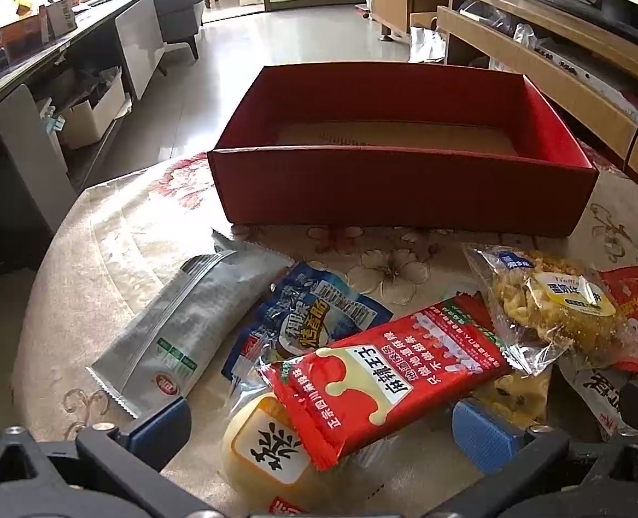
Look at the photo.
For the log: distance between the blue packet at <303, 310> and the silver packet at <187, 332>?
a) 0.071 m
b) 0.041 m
a) 0.071 m

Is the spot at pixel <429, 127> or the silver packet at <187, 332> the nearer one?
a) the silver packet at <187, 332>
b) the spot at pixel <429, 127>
a) the silver packet at <187, 332>

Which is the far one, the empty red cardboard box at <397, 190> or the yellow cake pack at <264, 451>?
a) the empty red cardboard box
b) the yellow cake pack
a) the empty red cardboard box

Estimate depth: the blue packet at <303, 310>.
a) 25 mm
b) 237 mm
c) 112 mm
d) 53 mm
b) 237 mm

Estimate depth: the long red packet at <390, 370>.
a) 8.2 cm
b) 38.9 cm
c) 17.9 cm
c) 17.9 cm

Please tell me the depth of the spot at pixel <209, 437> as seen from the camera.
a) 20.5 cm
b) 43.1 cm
a) 20.5 cm

